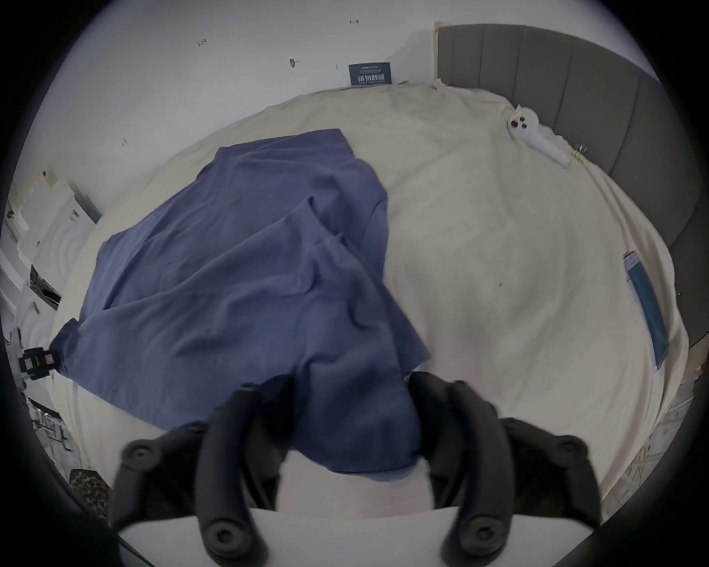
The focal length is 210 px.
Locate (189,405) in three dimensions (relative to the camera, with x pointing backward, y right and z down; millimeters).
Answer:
(-145, -168, 123)

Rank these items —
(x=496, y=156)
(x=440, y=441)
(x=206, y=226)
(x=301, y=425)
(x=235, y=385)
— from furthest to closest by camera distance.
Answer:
(x=206, y=226) > (x=496, y=156) > (x=235, y=385) > (x=301, y=425) > (x=440, y=441)

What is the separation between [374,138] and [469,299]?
0.784ft

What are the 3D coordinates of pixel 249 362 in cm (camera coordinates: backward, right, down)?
(-16.7, -9.6, 7.1)

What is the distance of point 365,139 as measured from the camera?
0.238 m

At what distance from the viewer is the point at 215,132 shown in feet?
1.969

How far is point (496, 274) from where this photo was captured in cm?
13.0

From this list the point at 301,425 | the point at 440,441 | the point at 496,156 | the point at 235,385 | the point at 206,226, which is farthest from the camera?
the point at 206,226

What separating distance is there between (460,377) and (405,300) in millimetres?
60

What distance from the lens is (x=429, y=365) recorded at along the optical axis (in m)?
0.120

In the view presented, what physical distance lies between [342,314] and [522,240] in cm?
16.6

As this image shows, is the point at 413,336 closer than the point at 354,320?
Yes

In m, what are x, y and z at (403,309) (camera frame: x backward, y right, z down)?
(-0.130, 0.030, 0.016)

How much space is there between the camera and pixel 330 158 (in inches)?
8.29

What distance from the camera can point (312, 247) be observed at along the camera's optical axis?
200 mm

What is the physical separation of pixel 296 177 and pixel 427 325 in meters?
0.191

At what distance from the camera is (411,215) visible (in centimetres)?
16.5

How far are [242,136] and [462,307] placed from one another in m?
0.545

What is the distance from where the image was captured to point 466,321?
0.120m

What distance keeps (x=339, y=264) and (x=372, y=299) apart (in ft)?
0.143

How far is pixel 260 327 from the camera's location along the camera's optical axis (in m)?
0.182

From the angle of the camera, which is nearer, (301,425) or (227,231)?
(301,425)

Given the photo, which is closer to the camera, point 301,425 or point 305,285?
point 301,425
